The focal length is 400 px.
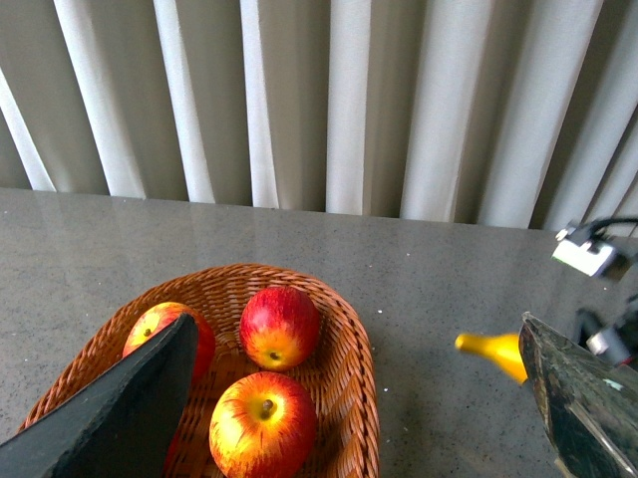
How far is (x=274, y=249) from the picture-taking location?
23.06 inches

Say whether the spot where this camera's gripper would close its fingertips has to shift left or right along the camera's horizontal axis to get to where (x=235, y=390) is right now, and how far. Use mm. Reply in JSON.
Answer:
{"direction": "left", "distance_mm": 64}

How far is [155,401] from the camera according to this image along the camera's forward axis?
0.079m

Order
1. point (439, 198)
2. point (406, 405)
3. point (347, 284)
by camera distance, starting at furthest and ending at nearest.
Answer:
point (439, 198) → point (347, 284) → point (406, 405)

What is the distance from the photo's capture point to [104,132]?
645 millimetres

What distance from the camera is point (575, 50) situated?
1.633 ft

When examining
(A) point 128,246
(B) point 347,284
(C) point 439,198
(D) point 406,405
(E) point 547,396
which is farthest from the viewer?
(C) point 439,198

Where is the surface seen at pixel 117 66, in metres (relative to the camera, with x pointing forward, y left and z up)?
(0.593, 0.303, 0.269)

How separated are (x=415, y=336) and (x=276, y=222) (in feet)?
1.029

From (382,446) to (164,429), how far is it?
28.9 centimetres

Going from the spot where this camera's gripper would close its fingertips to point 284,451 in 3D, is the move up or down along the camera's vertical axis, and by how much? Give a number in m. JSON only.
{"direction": "down", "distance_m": 0.107}

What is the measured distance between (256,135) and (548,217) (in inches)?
19.59

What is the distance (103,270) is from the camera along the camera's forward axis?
539 millimetres

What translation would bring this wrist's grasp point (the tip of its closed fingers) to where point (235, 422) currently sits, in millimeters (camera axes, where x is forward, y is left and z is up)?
(146, 60, -90)

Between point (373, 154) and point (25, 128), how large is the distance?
1.901ft

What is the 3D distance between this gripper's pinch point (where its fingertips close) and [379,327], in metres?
0.358

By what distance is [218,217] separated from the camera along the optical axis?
0.674 m

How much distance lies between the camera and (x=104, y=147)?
2.181 feet

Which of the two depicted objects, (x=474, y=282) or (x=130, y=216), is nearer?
(x=474, y=282)

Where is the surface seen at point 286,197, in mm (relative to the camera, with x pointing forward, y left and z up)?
(673, 53, 79)

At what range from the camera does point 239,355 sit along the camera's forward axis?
0.389m

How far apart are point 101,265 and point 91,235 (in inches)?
3.91

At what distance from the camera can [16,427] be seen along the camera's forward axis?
0.336m

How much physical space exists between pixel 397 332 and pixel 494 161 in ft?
1.156

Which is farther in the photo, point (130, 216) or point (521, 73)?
point (130, 216)

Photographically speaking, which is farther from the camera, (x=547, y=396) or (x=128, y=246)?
(x=128, y=246)

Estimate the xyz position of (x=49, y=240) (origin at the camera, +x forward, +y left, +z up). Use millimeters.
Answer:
(608, 415, 6)
